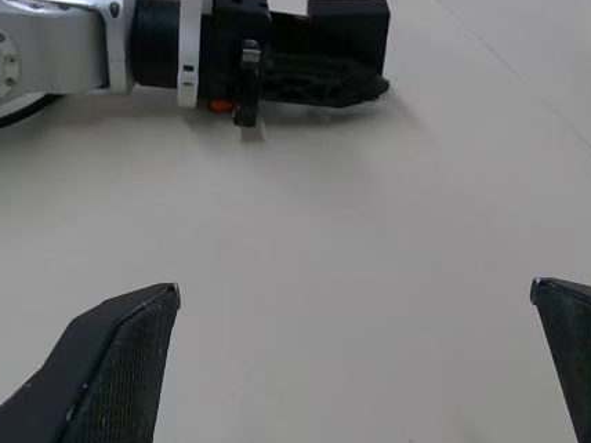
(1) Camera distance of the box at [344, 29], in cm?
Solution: 29.1 centimetres.
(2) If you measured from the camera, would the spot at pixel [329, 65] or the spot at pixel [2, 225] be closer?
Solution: The spot at pixel [2, 225].
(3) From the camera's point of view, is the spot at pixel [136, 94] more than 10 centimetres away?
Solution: Yes.
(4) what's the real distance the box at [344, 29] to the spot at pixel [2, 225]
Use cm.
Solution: 19.4 centimetres.
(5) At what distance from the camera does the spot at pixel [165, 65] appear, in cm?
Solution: 28.6 centimetres.
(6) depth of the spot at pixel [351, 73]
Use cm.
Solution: 29.5 centimetres.
